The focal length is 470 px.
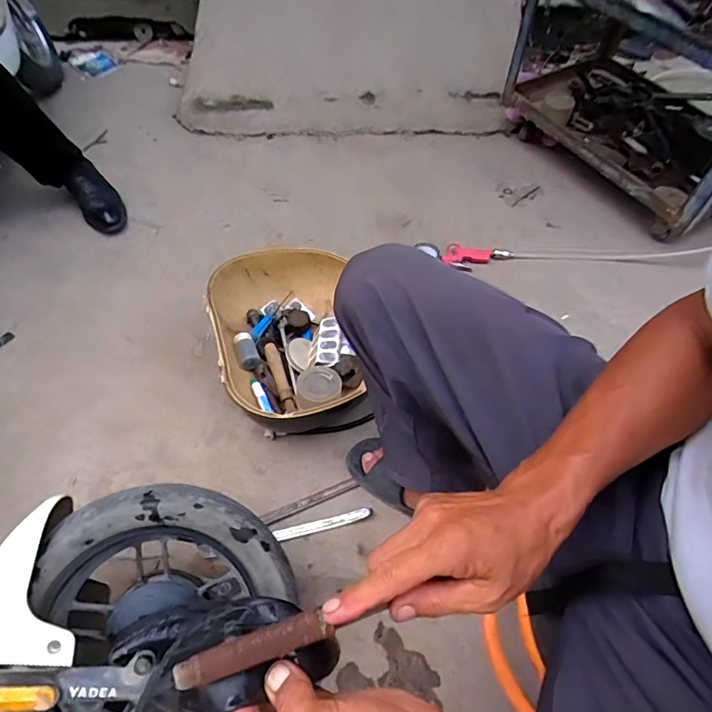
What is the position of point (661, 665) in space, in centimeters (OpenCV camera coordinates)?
(24.6, 25.0, 38.2)

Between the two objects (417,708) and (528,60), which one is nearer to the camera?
(417,708)

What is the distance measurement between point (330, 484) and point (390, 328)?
453 mm

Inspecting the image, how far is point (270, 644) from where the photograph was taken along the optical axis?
11.86 inches

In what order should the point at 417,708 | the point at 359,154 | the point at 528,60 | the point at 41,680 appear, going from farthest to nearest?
the point at 528,60 > the point at 359,154 > the point at 41,680 > the point at 417,708

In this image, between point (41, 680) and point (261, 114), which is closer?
point (41, 680)

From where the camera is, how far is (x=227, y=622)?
1.061 feet

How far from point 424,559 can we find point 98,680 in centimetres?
46.3

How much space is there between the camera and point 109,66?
165.9cm

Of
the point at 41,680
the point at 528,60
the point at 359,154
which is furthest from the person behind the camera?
the point at 528,60

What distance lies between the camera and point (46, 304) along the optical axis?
3.502ft

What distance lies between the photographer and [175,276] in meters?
1.12

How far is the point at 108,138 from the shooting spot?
1.43 m

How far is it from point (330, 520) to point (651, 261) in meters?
0.94

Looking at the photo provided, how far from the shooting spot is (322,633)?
0.31m

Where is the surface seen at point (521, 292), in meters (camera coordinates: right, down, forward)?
(0.391, -0.149, 1.117)

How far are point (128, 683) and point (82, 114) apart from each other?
1.62 meters

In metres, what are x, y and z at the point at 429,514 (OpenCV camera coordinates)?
(0.052, 0.113, 0.338)

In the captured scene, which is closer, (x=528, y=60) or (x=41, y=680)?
(x=41, y=680)

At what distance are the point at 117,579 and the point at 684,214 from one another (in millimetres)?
1329

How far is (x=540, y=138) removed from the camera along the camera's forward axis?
1335mm

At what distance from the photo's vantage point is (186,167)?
4.361 ft

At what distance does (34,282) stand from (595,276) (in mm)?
1306
